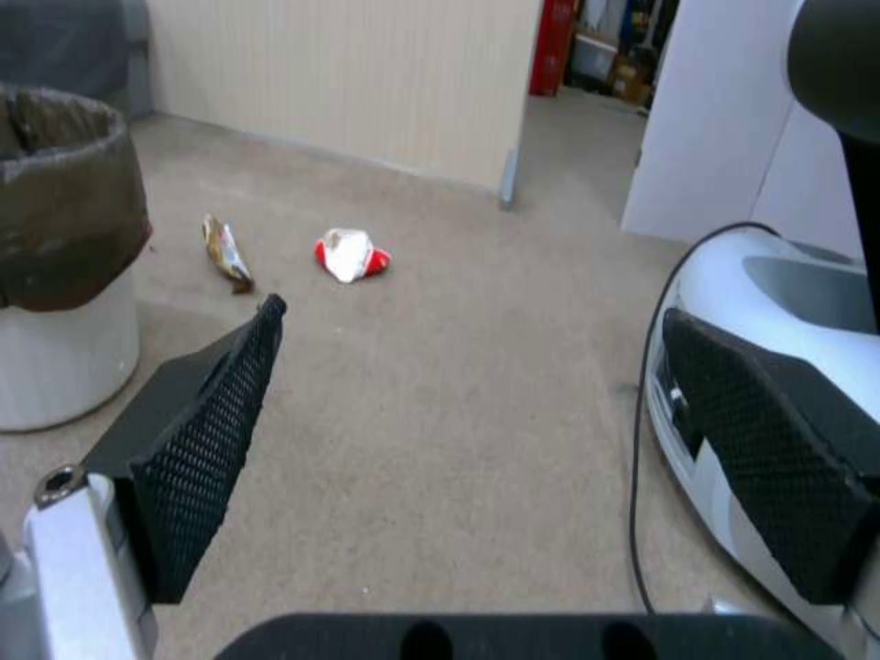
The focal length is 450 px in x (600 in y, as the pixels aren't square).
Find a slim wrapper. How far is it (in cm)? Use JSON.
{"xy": [225, 251], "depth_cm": 90.5}
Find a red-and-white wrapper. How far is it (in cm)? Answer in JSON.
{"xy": [351, 254], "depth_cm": 94.6}
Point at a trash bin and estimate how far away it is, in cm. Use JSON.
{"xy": [55, 274], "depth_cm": 48.5}
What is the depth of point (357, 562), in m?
0.50
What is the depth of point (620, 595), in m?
0.52
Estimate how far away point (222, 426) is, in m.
0.09
